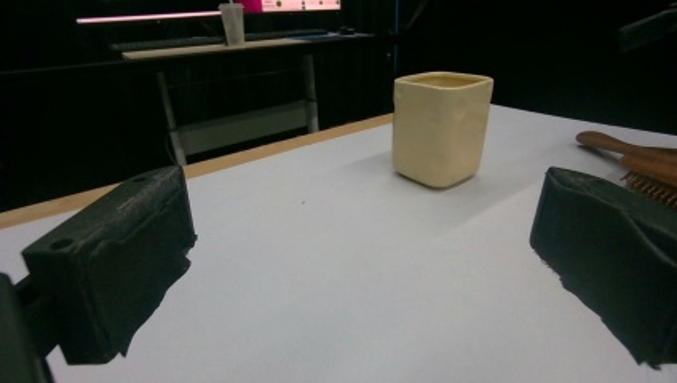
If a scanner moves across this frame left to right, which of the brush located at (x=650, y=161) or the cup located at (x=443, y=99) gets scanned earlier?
the cup
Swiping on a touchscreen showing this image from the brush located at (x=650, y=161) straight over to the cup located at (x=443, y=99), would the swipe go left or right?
left
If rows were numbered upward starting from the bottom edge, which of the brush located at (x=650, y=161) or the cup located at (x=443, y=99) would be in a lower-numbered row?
the brush
